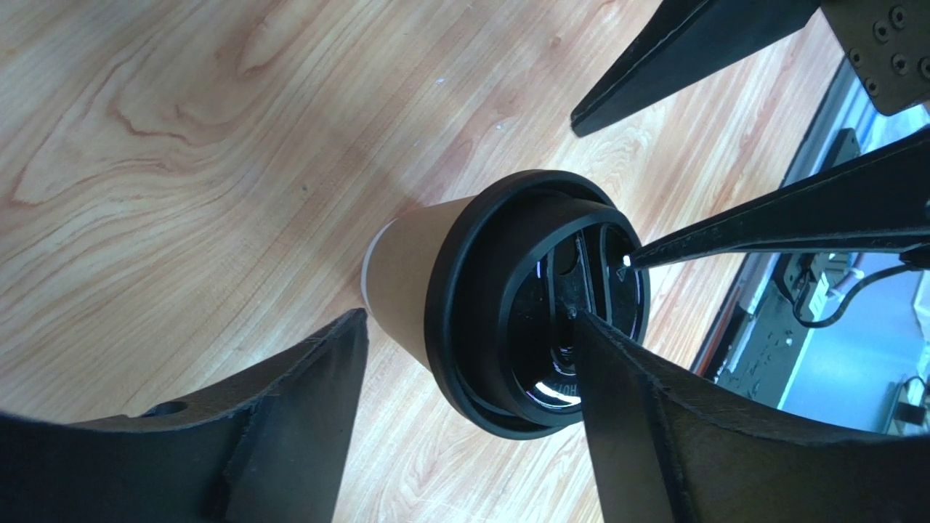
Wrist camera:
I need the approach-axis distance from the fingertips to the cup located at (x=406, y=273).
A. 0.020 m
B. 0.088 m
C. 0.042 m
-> A. 0.020 m
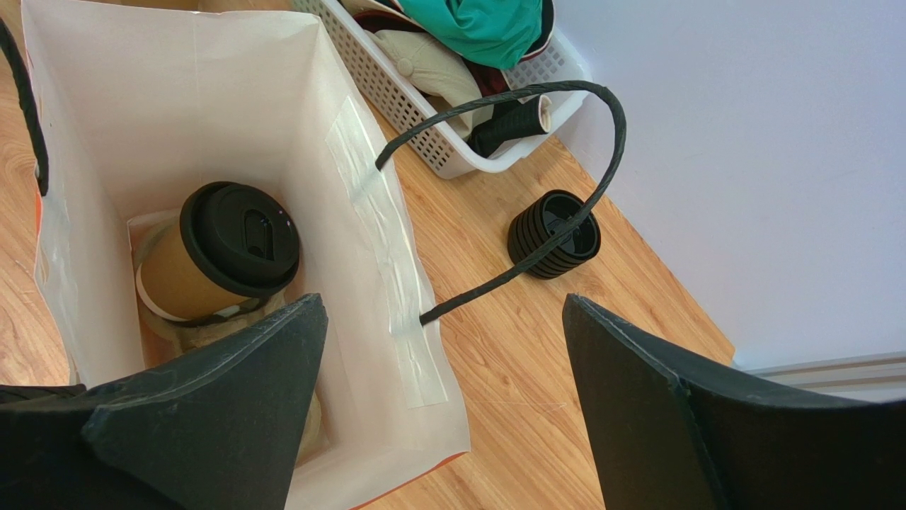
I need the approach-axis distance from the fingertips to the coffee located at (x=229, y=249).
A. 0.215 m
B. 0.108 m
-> B. 0.108 m
